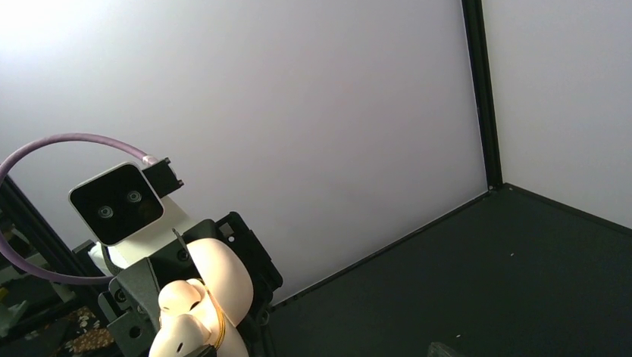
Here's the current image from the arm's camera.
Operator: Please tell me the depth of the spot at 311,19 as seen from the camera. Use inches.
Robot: 25.9 inches
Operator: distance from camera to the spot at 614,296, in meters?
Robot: 0.530 meters
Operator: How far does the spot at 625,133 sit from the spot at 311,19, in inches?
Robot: 23.9 inches
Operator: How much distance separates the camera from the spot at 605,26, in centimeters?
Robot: 53.7 centimeters
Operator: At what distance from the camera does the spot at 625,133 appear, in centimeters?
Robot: 57.3 centimeters
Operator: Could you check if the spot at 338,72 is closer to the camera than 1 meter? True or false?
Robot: true
